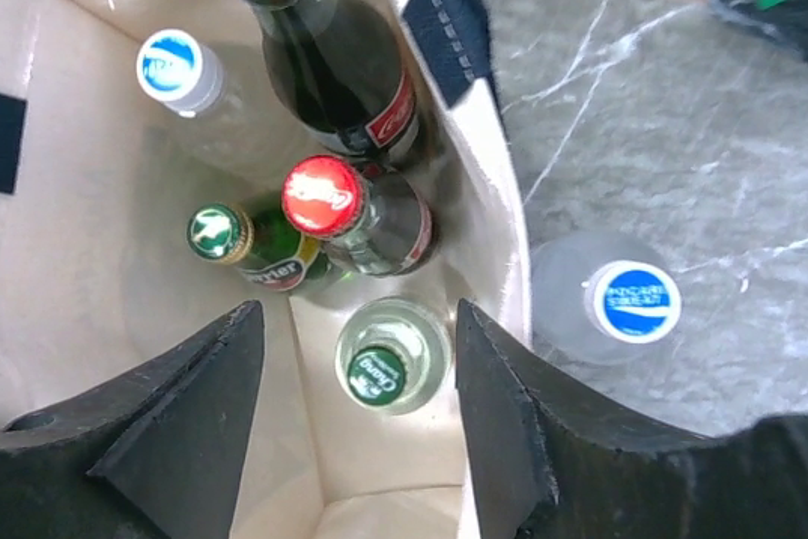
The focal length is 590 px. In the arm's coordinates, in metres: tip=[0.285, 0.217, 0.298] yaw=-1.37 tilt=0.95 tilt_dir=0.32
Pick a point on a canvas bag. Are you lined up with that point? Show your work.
Canvas bag: pixel (66, 277)
Going straight down, the gripper lands at: (438, 293)
Offset right in the image ≈ -0.158 m
Offset up in the image ≈ 0.010 m
Image right, in the arm's axes = (cos(yaw), sin(yaw)) = (cos(-1.37), sin(-1.37)) = (0.199, -0.980)
Image up, in the arm's axes = (-sin(yaw), cos(yaw)) = (0.980, 0.199)
Move = offset right × image right + offset up × image up = -0.158 × (0.199, -0.980) + 0.010 × (0.980, 0.199) = (-0.022, 0.157) m
New position = tip + move = (0.285, 0.217) + (-0.022, 0.157) = (0.263, 0.374) m
Distance to move = √((-0.022)² + 0.157²) = 0.159 m
Lined up (within 0.02 m)? 0.159 ≥ 0.02, so no
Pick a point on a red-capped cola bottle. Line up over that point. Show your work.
Red-capped cola bottle: pixel (393, 246)
Going straight down, the gripper lands at: (438, 293)
Offset right in the image ≈ -0.008 m
Offset up in the image ≈ 0.025 m
Image right, in the arm's axes = (cos(yaw), sin(yaw)) = (cos(-1.37), sin(-1.37)) = (0.199, -0.980)
Image up, in the arm's axes = (-sin(yaw), cos(yaw)) = (0.980, 0.199)
Move = offset right × image right + offset up × image up = -0.008 × (0.199, -0.980) + 0.025 × (0.980, 0.199) = (0.023, 0.013) m
New position = tip + move = (0.285, 0.217) + (0.023, 0.013) = (0.308, 0.230) m
Distance to move = √(0.023² + 0.013²) = 0.026 m
Already lined up (within 0.02 m)? 0.026 ≥ 0.02, so no
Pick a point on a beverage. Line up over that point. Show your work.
Beverage: pixel (333, 59)
Going straight down, the gripper lands at: (438, 293)
Offset right in the image ≈ -0.023 m
Offset up in the image ≈ 0.092 m
Image right, in the arm's axes = (cos(yaw), sin(yaw)) = (cos(-1.37), sin(-1.37)) = (0.199, -0.980)
Image up, in the arm's axes = (-sin(yaw), cos(yaw)) = (0.980, 0.199)
Move = offset right × image right + offset up × image up = -0.023 × (0.199, -0.980) + 0.092 × (0.980, 0.199) = (0.086, 0.041) m
New position = tip + move = (0.285, 0.217) + (0.086, 0.041) = (0.371, 0.258) m
Distance to move = √(0.086² + 0.041²) = 0.095 m
Already lined up (within 0.02 m)? 0.095 ≥ 0.02, so no
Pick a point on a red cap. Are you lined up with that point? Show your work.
Red cap: pixel (324, 187)
Going straight down, the gripper lands at: (438, 293)
Offset right in the image ≈ -0.019 m
Offset up in the image ≈ 0.040 m
Image right, in the arm's axes = (cos(yaw), sin(yaw)) = (cos(-1.37), sin(-1.37)) = (0.199, -0.980)
Image up, in the arm's axes = (-sin(yaw), cos(yaw)) = (0.980, 0.199)
Move = offset right × image right + offset up × image up = -0.019 × (0.199, -0.980) + 0.040 × (0.980, 0.199) = (0.035, 0.027) m
New position = tip + move = (0.285, 0.217) + (0.035, 0.027) = (0.320, 0.244) m
Distance to move = √(0.035² + 0.027²) = 0.044 m
Lined up (within 0.02 m)? 0.044 ≥ 0.02, so no
